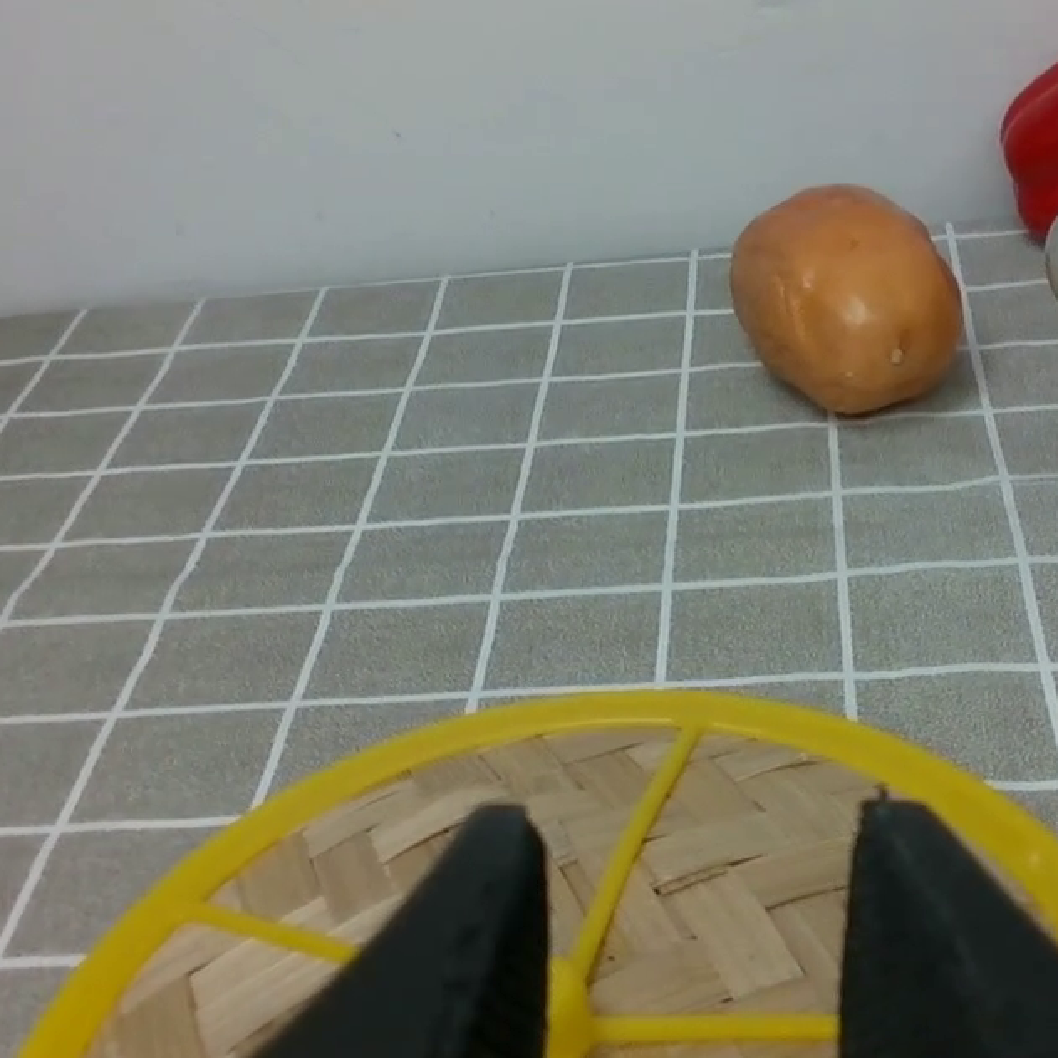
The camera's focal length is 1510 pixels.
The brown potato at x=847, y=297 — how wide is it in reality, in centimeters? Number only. 6.1
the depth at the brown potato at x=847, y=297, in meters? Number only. 0.426
